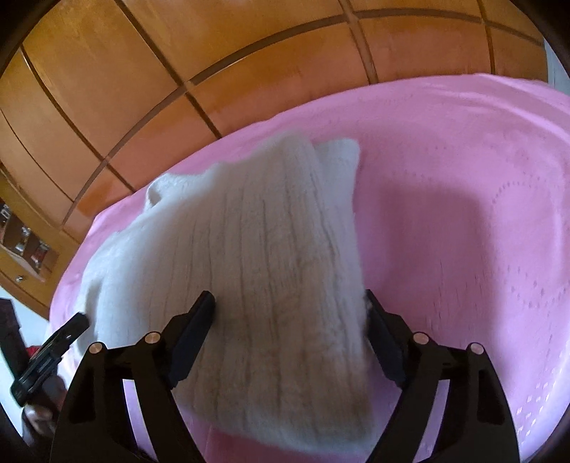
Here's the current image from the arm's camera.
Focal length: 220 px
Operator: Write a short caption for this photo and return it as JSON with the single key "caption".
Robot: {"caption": "A rumpled grey cloth item on a pink fabric surface, with brown wooden panels behind"}
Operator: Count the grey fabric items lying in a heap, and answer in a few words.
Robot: One
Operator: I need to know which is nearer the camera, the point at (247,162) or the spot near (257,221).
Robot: spot near (257,221)
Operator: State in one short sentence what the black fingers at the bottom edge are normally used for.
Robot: They are used for gripping and picking up objects.
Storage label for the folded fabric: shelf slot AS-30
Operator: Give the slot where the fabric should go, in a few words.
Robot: AS-30
